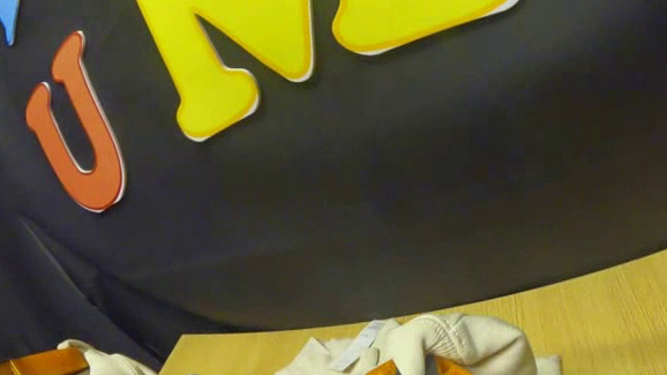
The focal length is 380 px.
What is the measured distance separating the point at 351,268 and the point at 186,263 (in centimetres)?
28.8

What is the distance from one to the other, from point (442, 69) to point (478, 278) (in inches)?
10.98

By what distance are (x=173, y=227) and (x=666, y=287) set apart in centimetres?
65.7

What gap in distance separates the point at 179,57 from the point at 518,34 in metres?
0.326

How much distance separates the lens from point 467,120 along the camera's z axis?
0.969 ft

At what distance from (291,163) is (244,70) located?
0.116m

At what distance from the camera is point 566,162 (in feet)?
0.942

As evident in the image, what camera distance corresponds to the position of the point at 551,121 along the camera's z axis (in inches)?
10.64

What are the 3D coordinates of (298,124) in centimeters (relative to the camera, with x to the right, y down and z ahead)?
(-3.5, -6.8, 35.1)

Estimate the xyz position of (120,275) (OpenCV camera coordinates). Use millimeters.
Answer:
(-438, 186, 638)

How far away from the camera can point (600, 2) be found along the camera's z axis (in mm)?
198

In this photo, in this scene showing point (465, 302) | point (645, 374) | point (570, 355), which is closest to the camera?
point (645, 374)

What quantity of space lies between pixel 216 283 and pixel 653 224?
61.9 centimetres

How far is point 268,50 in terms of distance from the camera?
1.033 feet

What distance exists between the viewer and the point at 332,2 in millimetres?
273

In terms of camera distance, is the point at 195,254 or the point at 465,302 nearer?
the point at 465,302

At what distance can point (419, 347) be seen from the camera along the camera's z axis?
0.418ft

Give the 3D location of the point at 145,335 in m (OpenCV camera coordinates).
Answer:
(-0.506, 0.409, 0.798)

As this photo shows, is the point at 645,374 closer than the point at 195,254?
Yes

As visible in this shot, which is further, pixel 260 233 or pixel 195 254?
pixel 195 254

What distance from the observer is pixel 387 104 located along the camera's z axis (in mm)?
311

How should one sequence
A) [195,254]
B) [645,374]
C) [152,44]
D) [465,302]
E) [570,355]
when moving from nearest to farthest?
[645,374] → [570,355] → [152,44] → [465,302] → [195,254]

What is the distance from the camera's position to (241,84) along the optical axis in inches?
13.60
